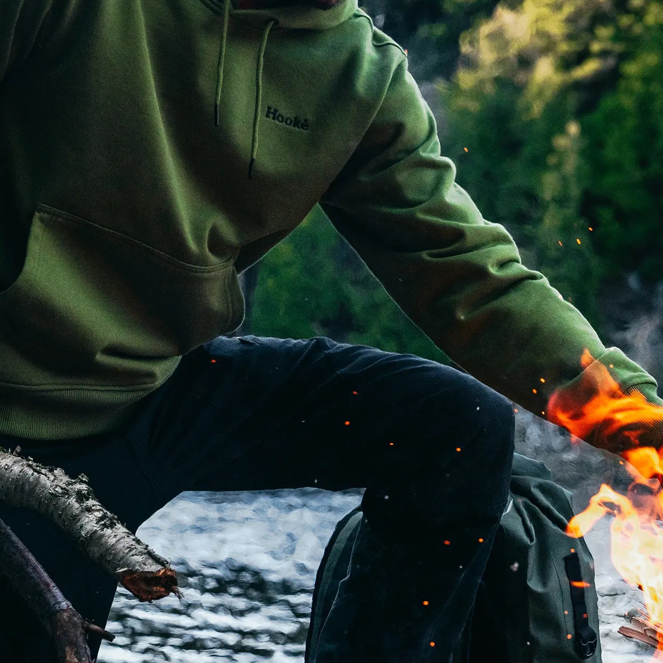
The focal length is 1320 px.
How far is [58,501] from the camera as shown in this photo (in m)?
2.36

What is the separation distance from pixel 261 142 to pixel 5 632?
48.3 inches

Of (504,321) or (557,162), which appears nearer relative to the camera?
(504,321)

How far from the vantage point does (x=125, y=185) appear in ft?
9.53

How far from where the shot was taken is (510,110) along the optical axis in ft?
104

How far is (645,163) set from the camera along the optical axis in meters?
30.5

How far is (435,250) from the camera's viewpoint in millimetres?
3337

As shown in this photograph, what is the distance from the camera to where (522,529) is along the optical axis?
11.0ft

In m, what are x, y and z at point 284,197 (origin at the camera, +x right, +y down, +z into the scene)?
(-0.11, -0.32, 3.15)

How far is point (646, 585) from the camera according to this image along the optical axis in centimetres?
296

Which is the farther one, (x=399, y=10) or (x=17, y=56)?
(x=399, y=10)

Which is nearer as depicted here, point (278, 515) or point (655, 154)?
point (278, 515)

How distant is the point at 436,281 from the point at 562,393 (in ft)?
1.46

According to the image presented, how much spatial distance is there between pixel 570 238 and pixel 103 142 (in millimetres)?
26947

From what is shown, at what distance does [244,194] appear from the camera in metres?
3.10

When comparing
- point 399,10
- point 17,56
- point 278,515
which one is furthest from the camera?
point 399,10

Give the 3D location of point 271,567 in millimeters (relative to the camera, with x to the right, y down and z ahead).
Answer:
(-510, 2017, 11270)

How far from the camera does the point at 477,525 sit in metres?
2.96

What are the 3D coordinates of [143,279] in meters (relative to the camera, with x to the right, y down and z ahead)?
(-0.43, -0.12, 3.01)

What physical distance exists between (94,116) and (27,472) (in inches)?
33.2

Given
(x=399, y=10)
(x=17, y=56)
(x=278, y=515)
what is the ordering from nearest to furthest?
(x=17, y=56) → (x=278, y=515) → (x=399, y=10)

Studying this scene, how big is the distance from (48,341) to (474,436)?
96 cm

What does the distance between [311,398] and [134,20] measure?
94 centimetres
